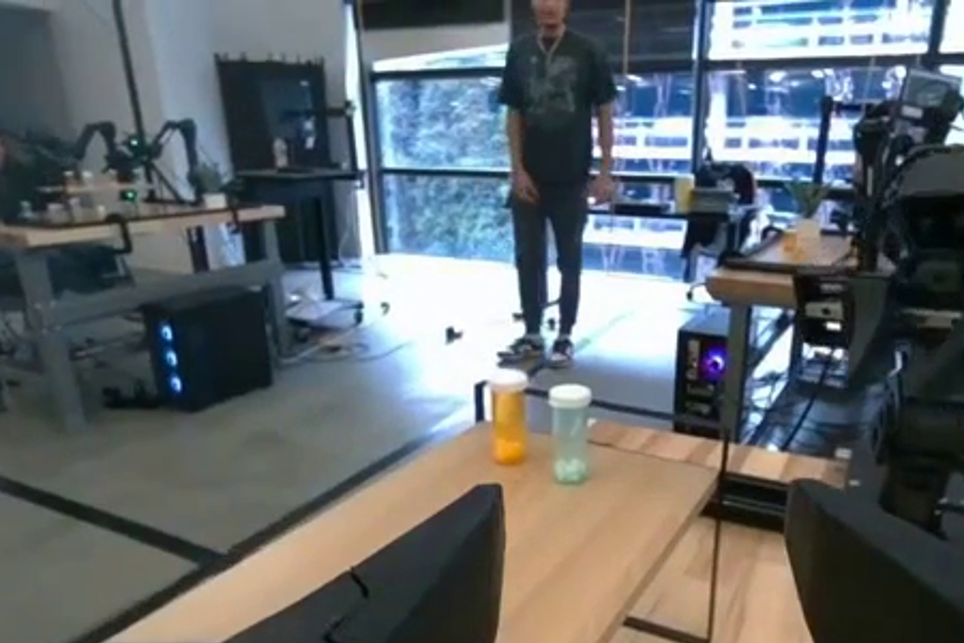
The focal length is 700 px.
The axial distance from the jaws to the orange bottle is 34 cm.
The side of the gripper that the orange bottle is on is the left.
